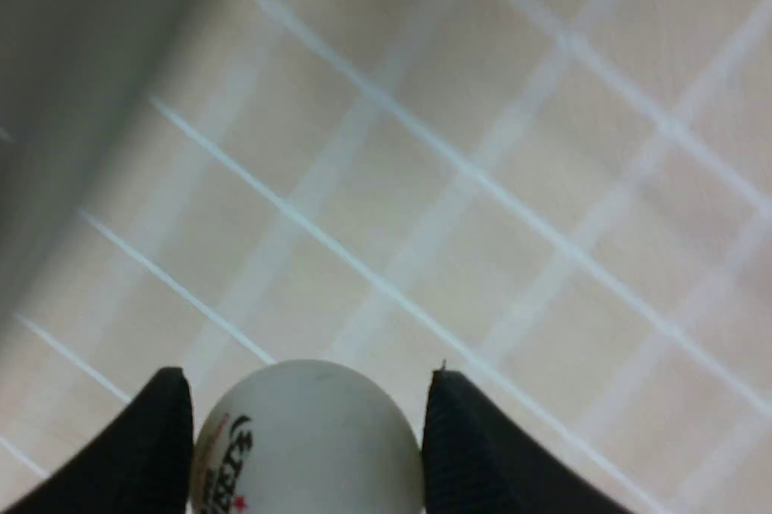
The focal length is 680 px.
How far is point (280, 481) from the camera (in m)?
0.094
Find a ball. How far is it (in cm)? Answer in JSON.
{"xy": [307, 447], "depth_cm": 9.6}
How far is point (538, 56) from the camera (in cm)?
22.1
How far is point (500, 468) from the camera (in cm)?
8.3
